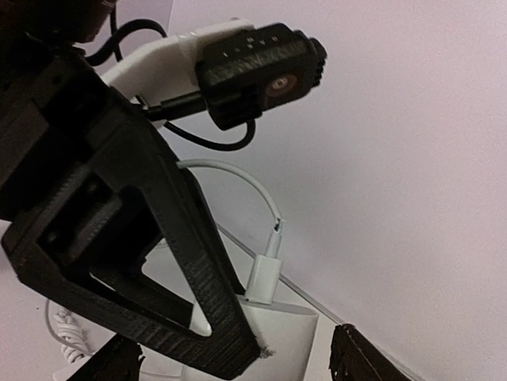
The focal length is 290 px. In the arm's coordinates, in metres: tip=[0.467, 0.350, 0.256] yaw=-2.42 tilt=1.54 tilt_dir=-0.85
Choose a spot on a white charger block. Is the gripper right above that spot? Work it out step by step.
White charger block: pixel (283, 326)
Going straight down, the gripper lands at: (234, 346)
Error right in the image ~ 0.012 m
Error up in the image ~ -0.004 m
Image right, in the arm's axes = (cos(yaw), sin(yaw)) = (cos(-2.42), sin(-2.42)) = (-0.751, -0.661)
Image up, in the arm's axes = (-sin(yaw), cos(yaw)) = (0.661, -0.751)
Move = error right * image right + error up * image up = 0.012 * (-0.751, -0.661) + (-0.004) * (0.661, -0.751) = (-0.012, -0.005) m
Goal = tip + move = (0.467, 0.350) + (-0.012, -0.005) = (0.455, 0.345) m
Length of the move = sqrt((-0.012)**2 + (-0.005)**2) = 0.013 m
Lined up (within 0.02 m)? 0.013 < 0.02, so yes
